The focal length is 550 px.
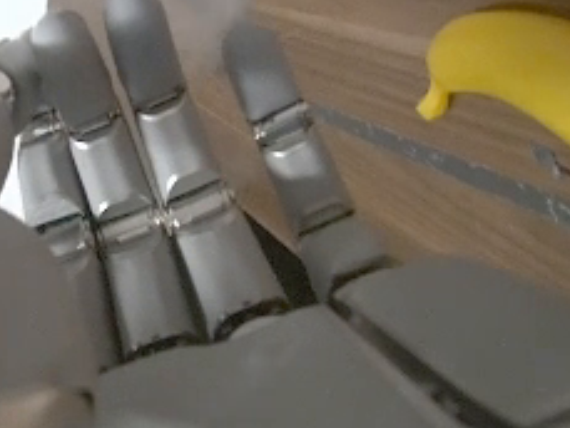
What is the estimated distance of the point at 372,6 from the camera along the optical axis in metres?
0.40

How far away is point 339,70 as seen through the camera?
46.6 centimetres

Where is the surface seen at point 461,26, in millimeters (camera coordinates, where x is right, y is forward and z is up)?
(78, 315, 84)

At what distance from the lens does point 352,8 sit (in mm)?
412

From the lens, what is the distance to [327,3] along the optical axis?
43.2 centimetres

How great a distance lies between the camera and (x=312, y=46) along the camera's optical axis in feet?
1.56

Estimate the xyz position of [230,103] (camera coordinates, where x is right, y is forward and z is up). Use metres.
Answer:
(-0.068, 0.693, 0.124)

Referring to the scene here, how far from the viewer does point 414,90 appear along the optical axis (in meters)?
0.41

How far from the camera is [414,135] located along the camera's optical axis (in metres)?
0.43

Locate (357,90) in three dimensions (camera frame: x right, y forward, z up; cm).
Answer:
(4.7, 46.0, 8.5)

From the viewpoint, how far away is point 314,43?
0.47m

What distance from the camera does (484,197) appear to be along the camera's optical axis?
1.340 ft
